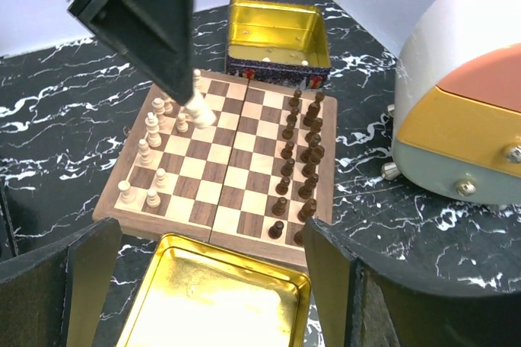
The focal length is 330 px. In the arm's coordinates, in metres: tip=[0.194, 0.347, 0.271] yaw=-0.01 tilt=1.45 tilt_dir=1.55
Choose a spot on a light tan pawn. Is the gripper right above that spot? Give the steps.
Light tan pawn: at (126, 195)
Where the gripper would land: (205, 327)
Error right in the picture: about -0.098 m
Error up in the picture: about 0.140 m
Picture right, in the arm's axes = (cos(yaw), sin(yaw)) = (cos(-0.01), sin(-0.01)) = (1.000, -0.010)
Picture up, in the arm's axes = (-sin(yaw), cos(yaw)) = (0.010, 1.000)
Move = error right * picture right + error up * picture up = -0.098 * (1.000, -0.010) + 0.140 * (0.010, 1.000) = (-0.097, 0.141) m
Goal = tip + move = (0.194, 0.347) + (-0.097, 0.141) = (0.097, 0.488) m
Distance to move = sqrt((-0.097)^2 + 0.141^2) = 0.171 m
Lined up (within 0.02 m)? 0.171 >= 0.02, so no
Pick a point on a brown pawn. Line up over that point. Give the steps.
Brown pawn: at (277, 228)
Where the gripper would land: (205, 327)
Error right in the picture: about 0.079 m
Error up in the picture: about 0.098 m
Picture right, in the arm's axes = (cos(yaw), sin(yaw)) = (cos(-0.01), sin(-0.01)) = (1.000, -0.010)
Picture up, in the arm's axes = (-sin(yaw), cos(yaw)) = (0.010, 1.000)
Move = error right * picture right + error up * picture up = 0.079 * (1.000, -0.010) + 0.098 * (0.010, 1.000) = (0.080, 0.097) m
Goal = tip + move = (0.194, 0.347) + (0.080, 0.097) = (0.274, 0.444) m
Distance to move = sqrt(0.080^2 + 0.097^2) = 0.126 m
Lined up to begin with (within 0.02 m)? 0.126 >= 0.02, so no
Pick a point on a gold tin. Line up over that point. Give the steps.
Gold tin: at (220, 307)
Where the gripper would land: (205, 327)
Error right in the picture: about 0.016 m
Error up in the picture: about 0.021 m
Picture right, in the arm's axes = (cos(yaw), sin(yaw)) = (cos(-0.01), sin(-0.01)) = (1.000, -0.010)
Picture up, in the arm's axes = (-sin(yaw), cos(yaw)) = (0.010, 1.000)
Move = error right * picture right + error up * picture up = 0.016 * (1.000, -0.010) + 0.021 * (0.010, 1.000) = (0.016, 0.021) m
Goal = tip + move = (0.194, 0.347) + (0.016, 0.021) = (0.210, 0.368) m
Distance to move = sqrt(0.016^2 + 0.021^2) = 0.026 m
Lined up to begin with (within 0.02 m)? 0.026 >= 0.02, so no
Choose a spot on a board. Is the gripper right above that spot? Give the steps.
Board: at (220, 161)
Where the gripper would land: (205, 327)
Error right in the picture: about 0.015 m
Error up in the picture: about 0.203 m
Picture right, in the arm's axes = (cos(yaw), sin(yaw)) = (cos(-0.01), sin(-0.01)) = (1.000, -0.010)
Picture up, in the arm's axes = (-sin(yaw), cos(yaw)) = (0.010, 1.000)
Move = error right * picture right + error up * picture up = 0.015 * (1.000, -0.010) + 0.203 * (0.010, 1.000) = (0.017, 0.203) m
Goal = tip + move = (0.194, 0.347) + (0.017, 0.203) = (0.211, 0.550) m
Distance to move = sqrt(0.017^2 + 0.203^2) = 0.204 m
Lined up (within 0.02 m)? 0.204 >= 0.02, so no
